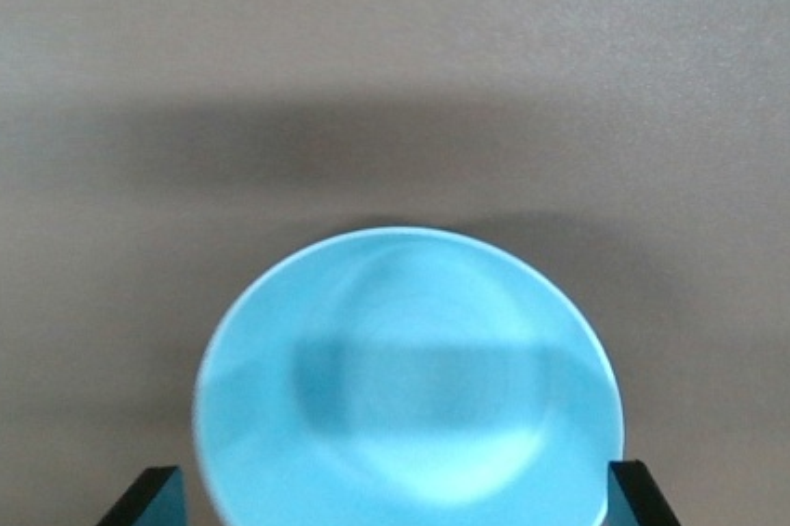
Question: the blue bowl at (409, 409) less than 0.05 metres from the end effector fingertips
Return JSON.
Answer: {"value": false}

